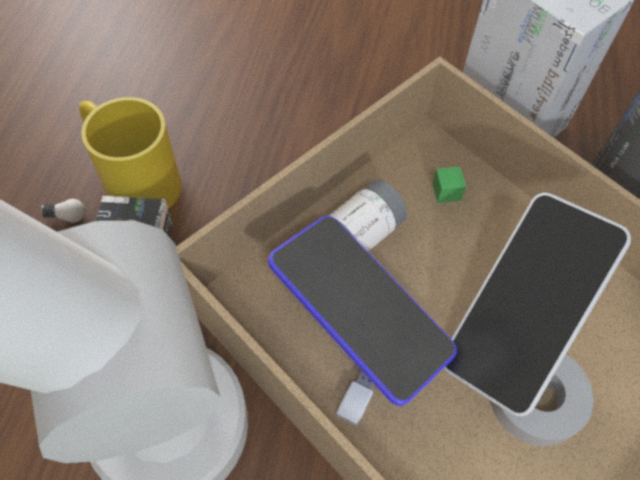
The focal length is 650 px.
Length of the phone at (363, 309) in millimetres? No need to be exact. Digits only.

145

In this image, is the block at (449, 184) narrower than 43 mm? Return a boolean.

True

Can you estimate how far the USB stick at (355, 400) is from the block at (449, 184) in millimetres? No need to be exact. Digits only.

208

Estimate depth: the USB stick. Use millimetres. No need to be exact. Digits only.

484

